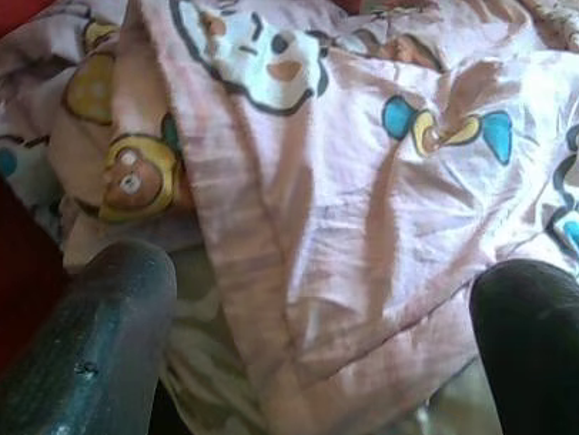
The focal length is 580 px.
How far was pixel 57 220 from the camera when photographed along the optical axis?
560 mm

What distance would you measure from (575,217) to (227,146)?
297mm

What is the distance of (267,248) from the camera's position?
434mm

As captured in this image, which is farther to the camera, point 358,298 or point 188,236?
point 188,236

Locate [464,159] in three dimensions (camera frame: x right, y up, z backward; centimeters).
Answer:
(14.5, 4.9, -48.3)

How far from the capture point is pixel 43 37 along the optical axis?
54.7 centimetres

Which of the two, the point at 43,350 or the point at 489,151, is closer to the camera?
the point at 43,350

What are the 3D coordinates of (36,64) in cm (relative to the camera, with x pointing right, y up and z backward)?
(-24.5, 14.7, -55.4)

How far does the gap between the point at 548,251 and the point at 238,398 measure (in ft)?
0.945

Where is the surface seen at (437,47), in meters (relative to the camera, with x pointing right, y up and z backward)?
(0.179, 0.207, -0.714)

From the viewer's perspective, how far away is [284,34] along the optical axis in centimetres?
54.6

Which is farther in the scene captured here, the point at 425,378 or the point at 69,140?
the point at 69,140

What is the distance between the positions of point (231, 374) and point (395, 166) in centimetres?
22.8

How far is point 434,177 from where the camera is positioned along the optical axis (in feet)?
1.544

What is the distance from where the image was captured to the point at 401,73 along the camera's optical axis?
0.591m

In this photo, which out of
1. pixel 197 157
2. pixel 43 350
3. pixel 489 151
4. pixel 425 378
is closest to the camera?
pixel 43 350

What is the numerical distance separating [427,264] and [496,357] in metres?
0.337

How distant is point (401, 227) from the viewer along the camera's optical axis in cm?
44.1

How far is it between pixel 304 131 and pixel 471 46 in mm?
381

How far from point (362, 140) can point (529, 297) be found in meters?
0.418

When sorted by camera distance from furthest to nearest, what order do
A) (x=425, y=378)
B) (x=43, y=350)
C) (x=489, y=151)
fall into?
(x=489, y=151)
(x=425, y=378)
(x=43, y=350)

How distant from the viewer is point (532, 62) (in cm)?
58.5

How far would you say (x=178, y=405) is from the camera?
559mm
